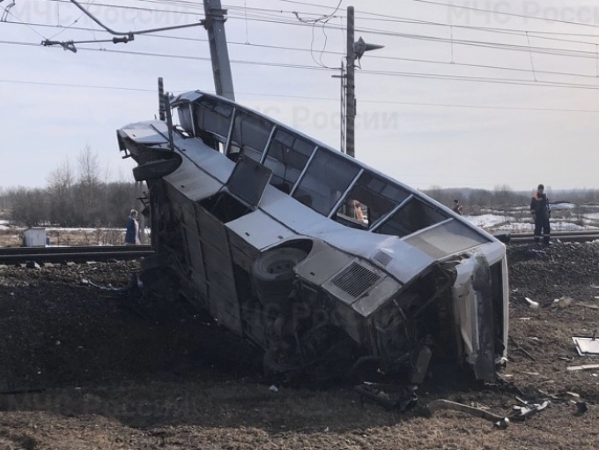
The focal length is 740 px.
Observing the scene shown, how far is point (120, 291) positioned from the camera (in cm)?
995

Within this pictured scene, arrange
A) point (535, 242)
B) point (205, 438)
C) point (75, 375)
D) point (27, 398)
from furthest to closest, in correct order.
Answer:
1. point (535, 242)
2. point (75, 375)
3. point (27, 398)
4. point (205, 438)

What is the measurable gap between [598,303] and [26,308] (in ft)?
32.9

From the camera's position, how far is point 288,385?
719 cm

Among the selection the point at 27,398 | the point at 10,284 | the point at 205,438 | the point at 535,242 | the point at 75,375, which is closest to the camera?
the point at 205,438

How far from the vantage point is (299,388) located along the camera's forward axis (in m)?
7.13

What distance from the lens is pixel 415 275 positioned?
6.56 metres

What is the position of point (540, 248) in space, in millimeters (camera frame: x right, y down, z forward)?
(5334, 517, 16563)

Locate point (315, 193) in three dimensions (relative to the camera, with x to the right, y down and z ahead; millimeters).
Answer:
(171, -350, 8217)

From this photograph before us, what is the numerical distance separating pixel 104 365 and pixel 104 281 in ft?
9.73

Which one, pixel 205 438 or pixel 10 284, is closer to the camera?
pixel 205 438

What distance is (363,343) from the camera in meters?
6.65

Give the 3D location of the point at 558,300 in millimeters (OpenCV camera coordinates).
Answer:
(4678, 1361, 13555)

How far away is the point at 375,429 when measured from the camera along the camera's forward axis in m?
5.91

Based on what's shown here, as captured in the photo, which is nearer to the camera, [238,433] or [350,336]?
[238,433]

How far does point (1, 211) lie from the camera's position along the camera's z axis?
218ft

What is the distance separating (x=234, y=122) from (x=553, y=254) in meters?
9.71

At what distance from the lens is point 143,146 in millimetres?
9193

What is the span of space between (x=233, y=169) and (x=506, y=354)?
12.7 feet

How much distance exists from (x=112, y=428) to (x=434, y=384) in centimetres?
329

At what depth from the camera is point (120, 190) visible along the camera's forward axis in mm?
51761

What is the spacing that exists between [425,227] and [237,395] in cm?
259

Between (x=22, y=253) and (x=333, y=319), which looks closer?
(x=333, y=319)
